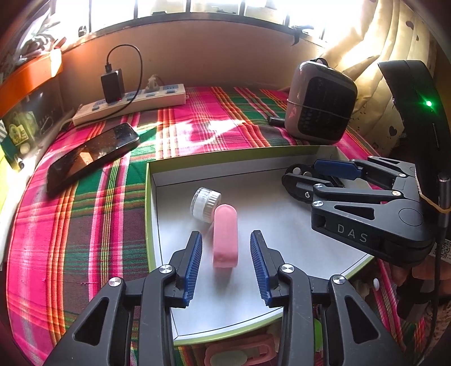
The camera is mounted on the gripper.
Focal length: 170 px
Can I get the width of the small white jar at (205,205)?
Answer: roughly 2.0 centimetres
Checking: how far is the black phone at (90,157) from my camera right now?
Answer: About 17.9 centimetres.
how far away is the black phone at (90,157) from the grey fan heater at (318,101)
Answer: I get 33.0 centimetres.
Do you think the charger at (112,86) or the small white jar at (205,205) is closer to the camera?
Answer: the small white jar
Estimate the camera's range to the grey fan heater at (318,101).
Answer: It's 20.2 centimetres away.
